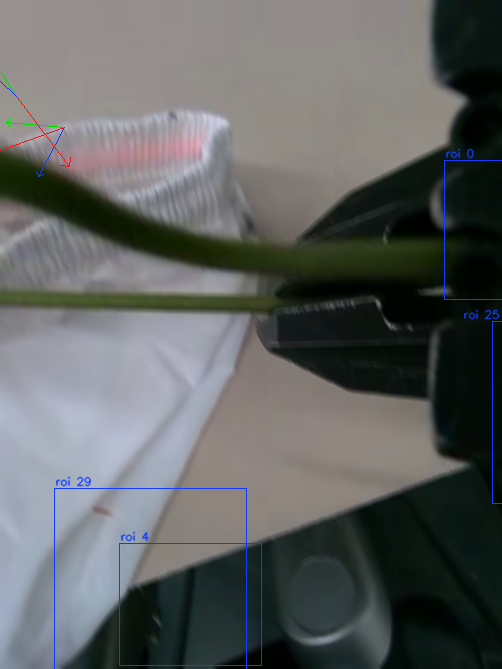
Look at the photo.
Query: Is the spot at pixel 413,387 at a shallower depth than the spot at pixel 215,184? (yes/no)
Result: yes
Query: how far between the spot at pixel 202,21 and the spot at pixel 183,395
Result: around 0.196 m
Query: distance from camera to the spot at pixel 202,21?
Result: around 0.219 m
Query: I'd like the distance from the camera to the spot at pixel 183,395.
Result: around 0.197 m
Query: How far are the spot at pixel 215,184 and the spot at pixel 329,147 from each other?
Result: around 0.100 m
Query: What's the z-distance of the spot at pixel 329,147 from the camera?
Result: around 0.219 m
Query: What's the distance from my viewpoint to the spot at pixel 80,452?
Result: around 0.202 m
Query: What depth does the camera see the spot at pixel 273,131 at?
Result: around 0.218 m
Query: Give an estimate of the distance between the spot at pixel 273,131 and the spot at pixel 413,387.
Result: around 0.197 m
